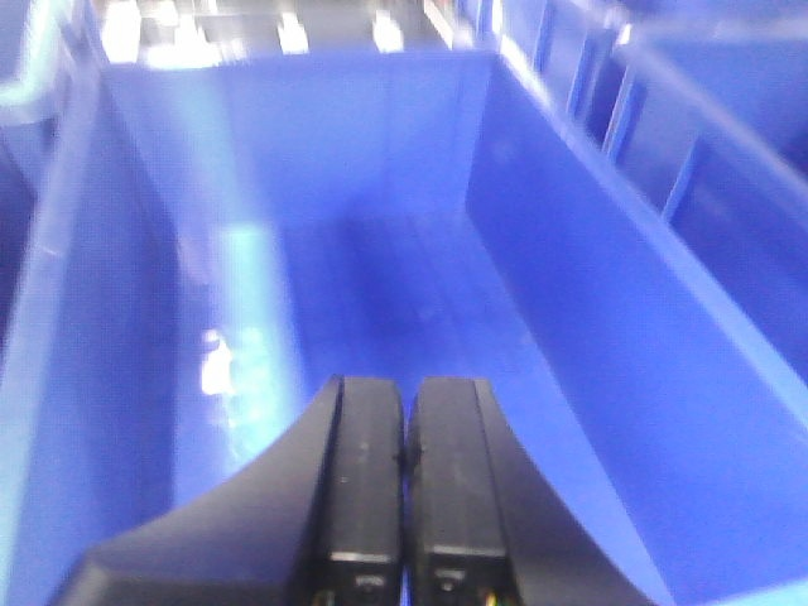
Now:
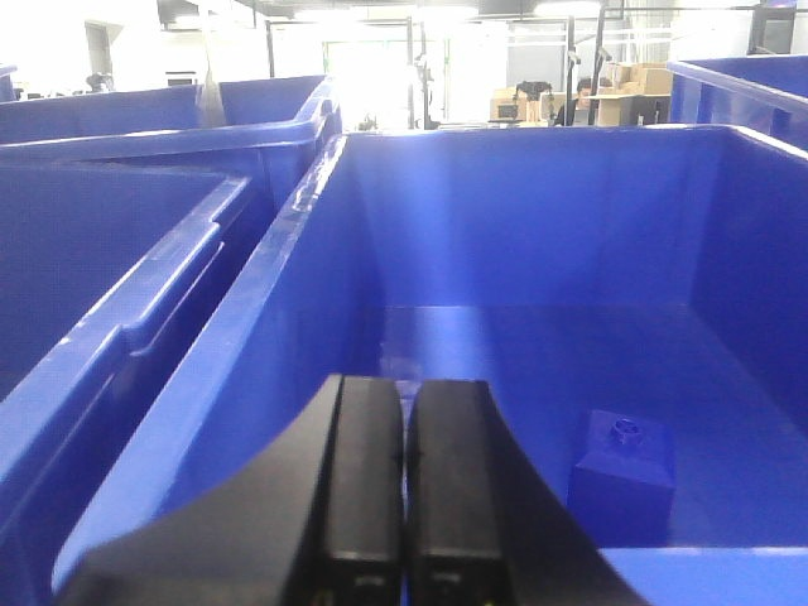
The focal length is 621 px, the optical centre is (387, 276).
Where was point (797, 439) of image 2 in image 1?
[535, 349]
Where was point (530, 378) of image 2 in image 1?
[325, 312]
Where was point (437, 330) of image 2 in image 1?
[234, 264]
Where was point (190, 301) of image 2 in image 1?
out of view
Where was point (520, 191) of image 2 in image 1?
[303, 117]
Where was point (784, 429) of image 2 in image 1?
[526, 340]
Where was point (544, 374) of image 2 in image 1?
[337, 306]
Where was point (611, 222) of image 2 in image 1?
[394, 141]
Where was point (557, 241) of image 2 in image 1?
[344, 162]
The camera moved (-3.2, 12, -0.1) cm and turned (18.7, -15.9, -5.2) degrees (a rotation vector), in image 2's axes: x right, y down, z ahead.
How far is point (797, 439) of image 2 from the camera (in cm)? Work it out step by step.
Same point in image 1: (535, 349)
Lens distortion: small
Corrected for the turn = (535, 349) rotated by (-18.7, 15.9, 5.2) degrees = (747, 622)
Parallax in y = 622 − 439 = 183 px
Pixels from centre = 622 − 276 = 346 px
Depth = (focal length × move down − pixels from centre × move ahead) / parallax = (621 × 12 − 346 × (-0.1)) / 183 = (7452 − (-34.6)) / 183 = 7486.6 / 183 = 40.9 cm
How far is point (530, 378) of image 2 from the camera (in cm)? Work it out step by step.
Same point in image 1: (325, 312)
Lens distortion: small
Corrected for the turn = (325, 312) rotated by (-18.7, 15.9, 5.2) degrees = (489, 532)
Parallax in y = 532 − 378 = 154 px
Pixels from centre = 532 − 276 = 256 px
Depth = (focal length × move down − pixels from centre × move ahead) / parallax = (621 × 12 − 256 × (-0.1)) / 154 = (7452 − (-25.6)) / 154 = 7477.6 / 154 = 48.6 cm
